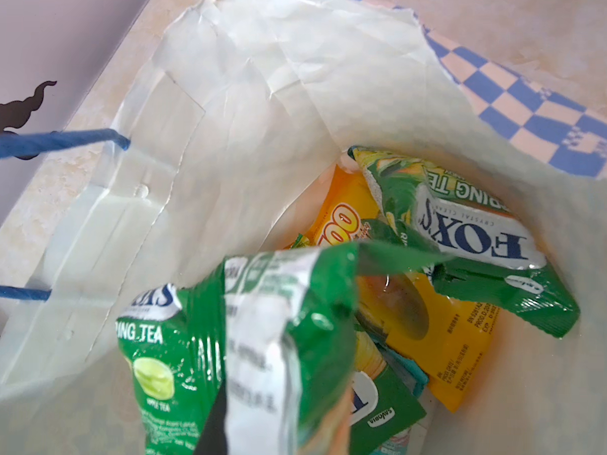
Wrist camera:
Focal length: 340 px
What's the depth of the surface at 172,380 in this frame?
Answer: Roughly 10.4 centimetres from the viewpoint.
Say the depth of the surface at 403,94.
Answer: The depth is 19.9 centimetres.
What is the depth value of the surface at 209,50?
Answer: It's about 15.6 centimetres away.
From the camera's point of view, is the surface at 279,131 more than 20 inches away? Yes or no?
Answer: No.
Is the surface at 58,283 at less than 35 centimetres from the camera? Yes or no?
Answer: Yes.
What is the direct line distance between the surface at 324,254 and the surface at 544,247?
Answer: Roughly 21.7 centimetres.
